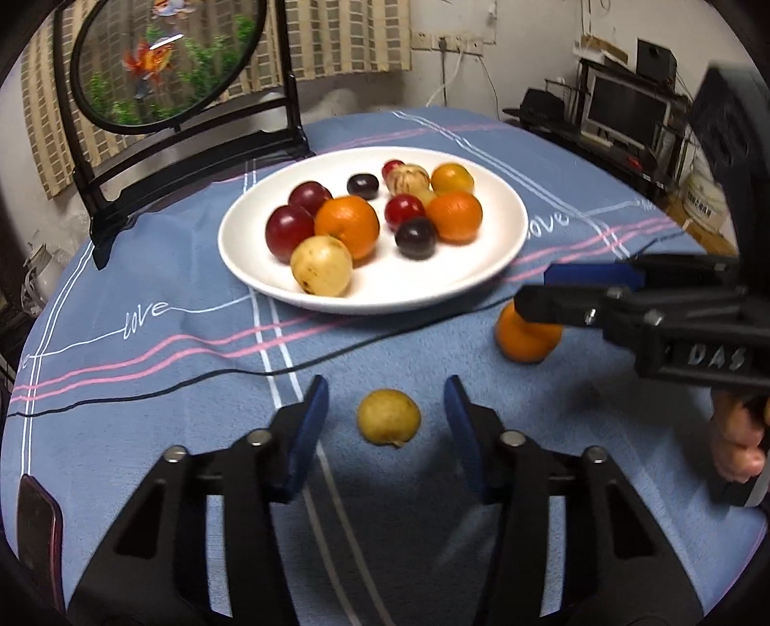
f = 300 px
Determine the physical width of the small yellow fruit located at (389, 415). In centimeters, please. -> 2.9 centimeters.
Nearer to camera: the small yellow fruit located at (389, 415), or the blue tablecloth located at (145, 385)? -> The small yellow fruit.
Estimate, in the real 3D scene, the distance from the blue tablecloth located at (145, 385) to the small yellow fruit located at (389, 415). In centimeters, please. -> 16.8 centimeters.
